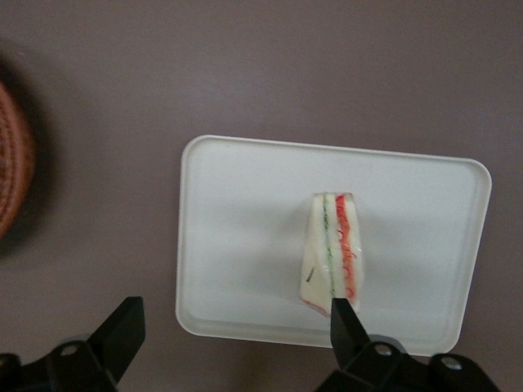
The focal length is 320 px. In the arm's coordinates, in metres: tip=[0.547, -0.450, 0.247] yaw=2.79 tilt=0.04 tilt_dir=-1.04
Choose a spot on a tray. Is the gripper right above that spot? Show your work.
Tray: pixel (248, 189)
Spot straight below the gripper: (258, 214)
Gap right in the picture ≈ -0.013 m
Gap up in the picture ≈ 0.032 m
Picture right, in the arm's axes = (cos(yaw), sin(yaw)) = (cos(2.79), sin(2.79)) = (-0.939, 0.344)
Picture up, in the arm's axes = (-sin(yaw), cos(yaw)) = (-0.344, -0.939)
Move = gap right × picture right + gap up × picture up = -0.013 × (-0.939, 0.344) + 0.032 × (-0.344, -0.939) = (0.001, -0.035) m
New position = tip + move = (0.547, -0.450) + (0.001, -0.035) = (0.548, -0.485) m
Length of the move = √(0.001² + (-0.035)²) = 0.035 m
Lined up (within 0.02 m)? 0.035 ≥ 0.02, so no
